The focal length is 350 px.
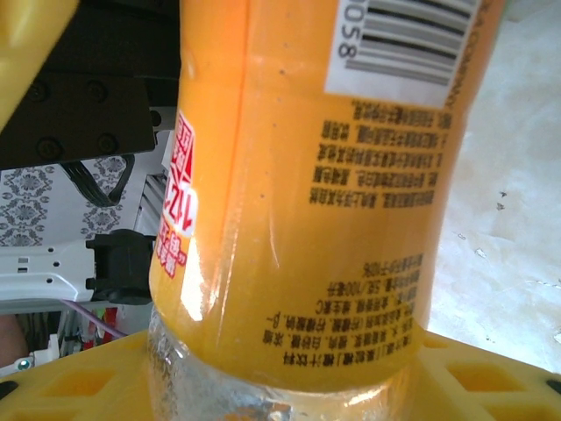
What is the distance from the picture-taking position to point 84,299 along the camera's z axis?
39.1 cm

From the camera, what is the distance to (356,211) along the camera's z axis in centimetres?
5.1

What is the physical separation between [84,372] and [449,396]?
7.1 cm

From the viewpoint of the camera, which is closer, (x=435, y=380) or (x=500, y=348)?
(x=435, y=380)

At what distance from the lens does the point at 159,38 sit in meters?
0.12

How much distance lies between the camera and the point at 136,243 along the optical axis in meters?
0.43

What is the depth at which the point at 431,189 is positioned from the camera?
2.18 inches

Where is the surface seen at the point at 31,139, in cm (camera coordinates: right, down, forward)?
(-6.6, -2.0, 9.0)

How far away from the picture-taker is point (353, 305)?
0.05 metres

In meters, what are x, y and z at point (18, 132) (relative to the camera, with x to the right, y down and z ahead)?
(-0.067, -0.021, 0.088)

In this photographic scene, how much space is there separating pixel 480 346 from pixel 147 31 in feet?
0.81

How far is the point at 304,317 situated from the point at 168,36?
11.2cm

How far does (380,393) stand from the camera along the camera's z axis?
2.31 inches

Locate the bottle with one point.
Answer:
[333, 175]

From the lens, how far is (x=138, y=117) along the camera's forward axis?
0.11 meters

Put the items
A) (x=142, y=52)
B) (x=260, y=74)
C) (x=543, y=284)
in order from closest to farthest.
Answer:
(x=260, y=74) < (x=142, y=52) < (x=543, y=284)

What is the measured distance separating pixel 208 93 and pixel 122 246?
0.41m

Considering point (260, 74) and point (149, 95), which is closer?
point (260, 74)
